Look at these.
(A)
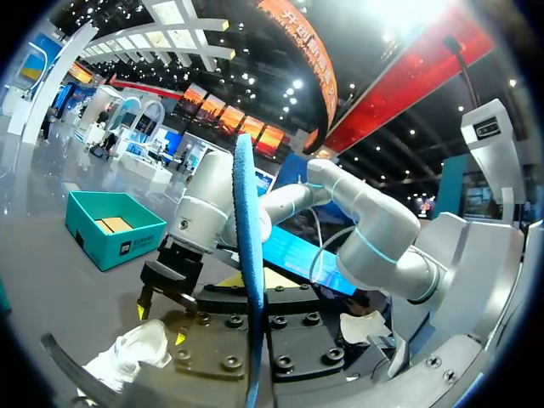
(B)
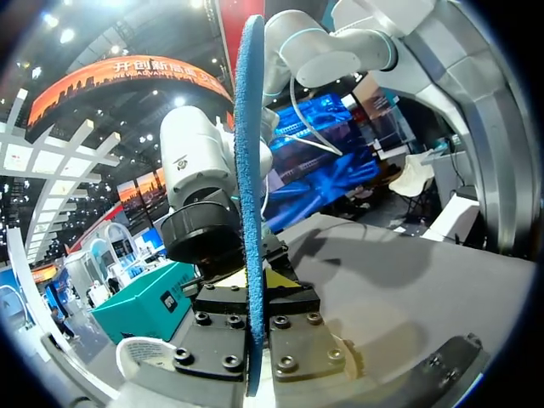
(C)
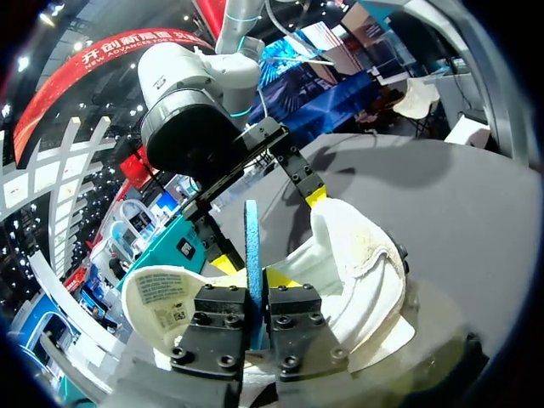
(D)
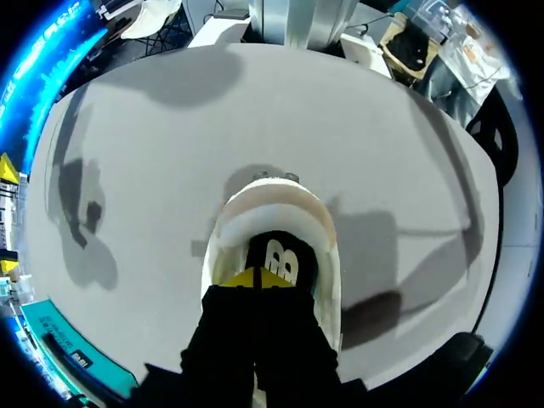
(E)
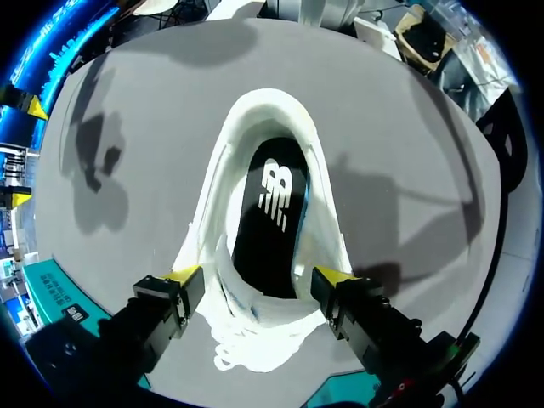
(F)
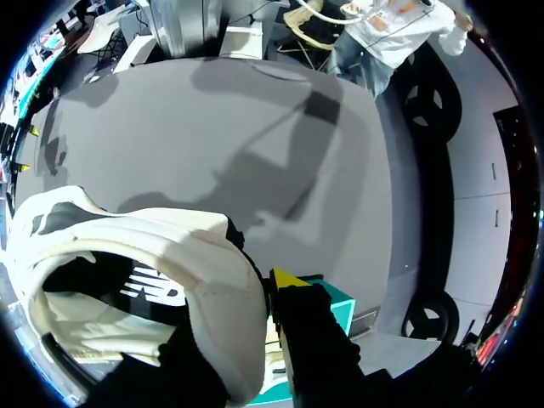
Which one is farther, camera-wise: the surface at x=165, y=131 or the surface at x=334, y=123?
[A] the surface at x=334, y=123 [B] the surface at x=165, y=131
A

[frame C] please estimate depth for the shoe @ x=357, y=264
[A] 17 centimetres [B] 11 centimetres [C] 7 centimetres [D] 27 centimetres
C

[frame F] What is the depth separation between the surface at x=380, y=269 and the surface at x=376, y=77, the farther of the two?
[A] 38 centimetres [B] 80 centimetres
A

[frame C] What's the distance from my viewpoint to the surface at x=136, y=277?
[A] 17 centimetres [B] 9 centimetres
B

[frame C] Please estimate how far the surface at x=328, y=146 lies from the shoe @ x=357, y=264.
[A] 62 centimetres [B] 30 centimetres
A

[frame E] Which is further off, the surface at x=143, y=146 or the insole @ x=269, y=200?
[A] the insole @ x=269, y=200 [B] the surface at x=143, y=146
B

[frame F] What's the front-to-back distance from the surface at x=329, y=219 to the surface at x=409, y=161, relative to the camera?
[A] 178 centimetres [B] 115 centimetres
B

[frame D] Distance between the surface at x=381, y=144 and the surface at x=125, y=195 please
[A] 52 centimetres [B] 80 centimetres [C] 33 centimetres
C

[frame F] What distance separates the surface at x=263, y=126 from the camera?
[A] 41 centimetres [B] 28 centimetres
A

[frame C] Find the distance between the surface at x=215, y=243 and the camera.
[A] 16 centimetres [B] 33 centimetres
A

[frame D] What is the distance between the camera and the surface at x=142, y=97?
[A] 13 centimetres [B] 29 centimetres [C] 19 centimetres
C

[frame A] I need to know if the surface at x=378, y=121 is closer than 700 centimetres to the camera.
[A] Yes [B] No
A

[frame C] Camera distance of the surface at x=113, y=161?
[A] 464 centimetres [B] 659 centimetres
A

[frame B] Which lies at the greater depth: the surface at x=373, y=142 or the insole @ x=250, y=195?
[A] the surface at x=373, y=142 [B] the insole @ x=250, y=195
A

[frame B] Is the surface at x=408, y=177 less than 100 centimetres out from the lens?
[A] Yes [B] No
B

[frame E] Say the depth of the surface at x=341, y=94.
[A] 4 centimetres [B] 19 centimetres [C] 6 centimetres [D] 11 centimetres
B

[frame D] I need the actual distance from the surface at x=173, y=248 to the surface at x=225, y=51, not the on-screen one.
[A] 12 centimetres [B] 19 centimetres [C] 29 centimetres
C

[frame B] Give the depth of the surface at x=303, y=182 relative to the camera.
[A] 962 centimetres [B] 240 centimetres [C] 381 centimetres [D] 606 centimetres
B

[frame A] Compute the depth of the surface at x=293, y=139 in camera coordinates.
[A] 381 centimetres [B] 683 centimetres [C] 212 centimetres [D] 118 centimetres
B

